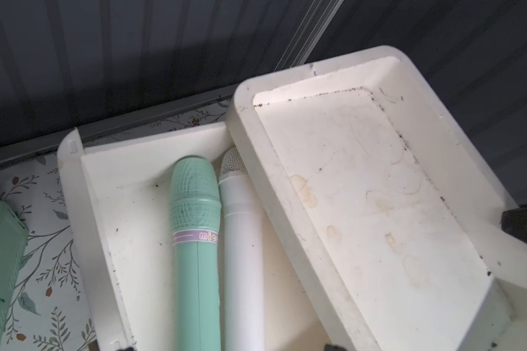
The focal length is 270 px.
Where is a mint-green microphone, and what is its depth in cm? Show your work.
Position in the image: (196, 206)
Edge pixels: (177, 303), (219, 303)
Size in the image = 219 - 177 = 42 px
True size ≈ 2.8 cm
Depth = focal length · true size / size in the image = 270 · 2.8 / 42 = 18.0 cm
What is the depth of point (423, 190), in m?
0.24
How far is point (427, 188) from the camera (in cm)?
24.2
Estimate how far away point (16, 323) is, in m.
0.31
